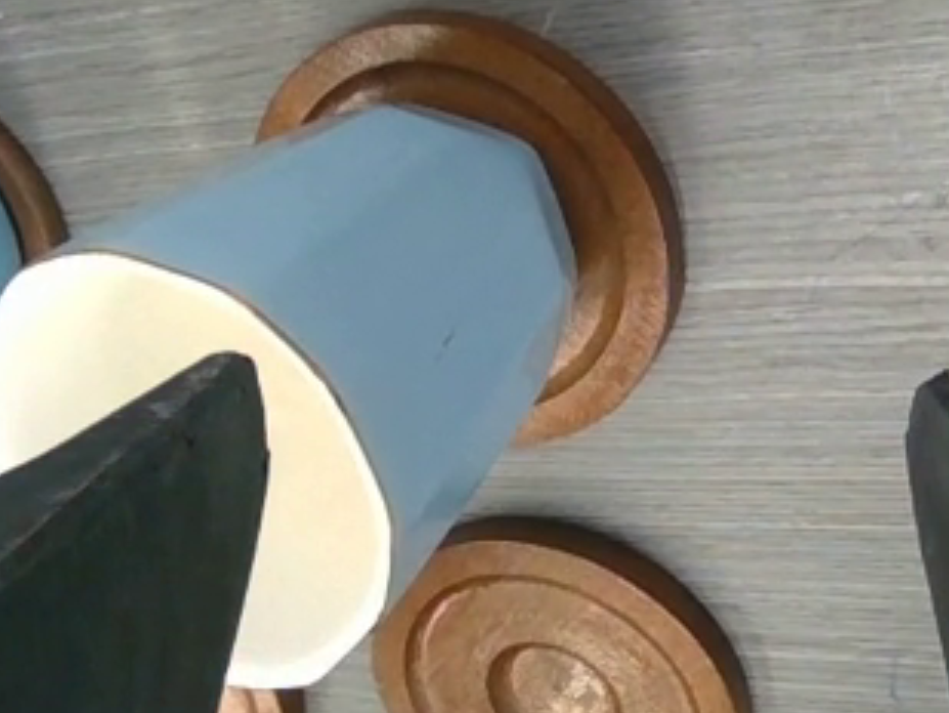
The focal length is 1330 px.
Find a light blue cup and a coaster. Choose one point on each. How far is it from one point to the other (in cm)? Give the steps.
Light blue cup: pixel (360, 259), depth ≈ 22.1 cm
Coaster: pixel (557, 674), depth ≈ 36.6 cm
Difference across the image ≈ 12.1 cm
Depth difference = 36.6 - 22.1 = 14.5 cm
Distance = √(difference across the image² + depth difference²) = √(12.1² + 14.5²) = 18.9 cm
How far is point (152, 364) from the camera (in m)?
0.210
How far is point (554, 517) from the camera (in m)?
0.352
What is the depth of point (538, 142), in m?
0.296
